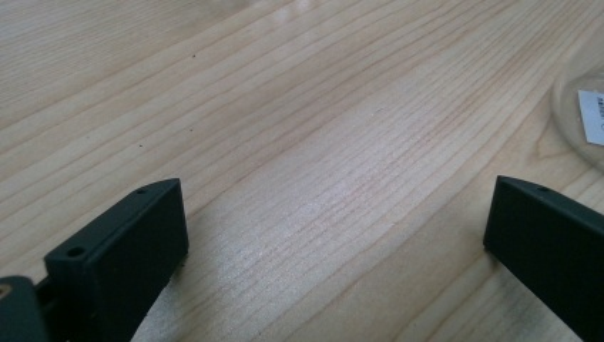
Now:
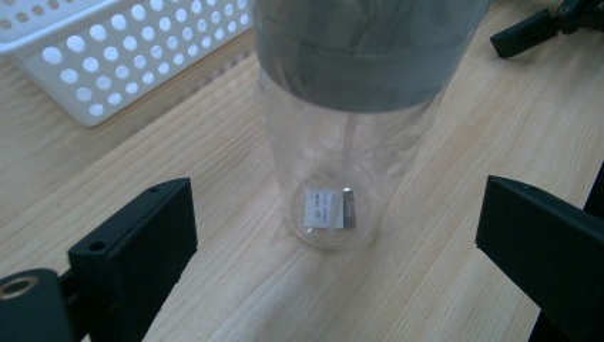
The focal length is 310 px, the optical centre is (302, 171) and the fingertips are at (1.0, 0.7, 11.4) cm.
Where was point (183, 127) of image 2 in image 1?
out of view
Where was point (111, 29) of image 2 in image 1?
out of view
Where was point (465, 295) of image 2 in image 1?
out of view
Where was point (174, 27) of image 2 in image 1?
out of view
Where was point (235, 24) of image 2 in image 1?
out of view
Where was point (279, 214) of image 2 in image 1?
[537, 120]
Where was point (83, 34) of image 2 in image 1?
out of view
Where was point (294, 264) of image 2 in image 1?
[578, 198]
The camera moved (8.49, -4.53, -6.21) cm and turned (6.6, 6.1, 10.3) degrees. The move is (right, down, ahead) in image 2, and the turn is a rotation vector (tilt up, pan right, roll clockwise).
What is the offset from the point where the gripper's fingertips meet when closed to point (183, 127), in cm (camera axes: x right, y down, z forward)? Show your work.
Same point in image 1: out of view, so can't triangulate
Depth: about 22.3 cm
Right of the camera = (x - centre x) * depth / focal length = (183 - 302) * 22.3 / 310 = -8.6 cm
Down from the camera = (y - centre y) * depth / focal length = (127 - 171) * 22.3 / 310 = -3.2 cm
From the fingertips = (right, down, depth) - fingertips = (-8.6, -3.2, 22.3) - (1.0, 0.7, 11.4) = (-9.6, -3.9, 10.9) cm
Between the fingers? no
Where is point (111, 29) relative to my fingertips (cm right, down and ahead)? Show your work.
Same point in image 1: out of view, so can't triangulate
Depth: about 19.0 cm
Right of the camera = (x - centre x) * depth / focal length = (111 - 302) * 19.0 / 310 = -11.7 cm
Down from the camera = (y - centre y) * depth / focal length = (29 - 171) * 19.0 / 310 = -8.7 cm
From the fingertips = (right, down, depth) - fingertips = (-11.7, -8.7, 19.0) - (1.0, 0.7, 11.4) = (-12.7, -9.4, 7.6) cm
Between the fingers? no
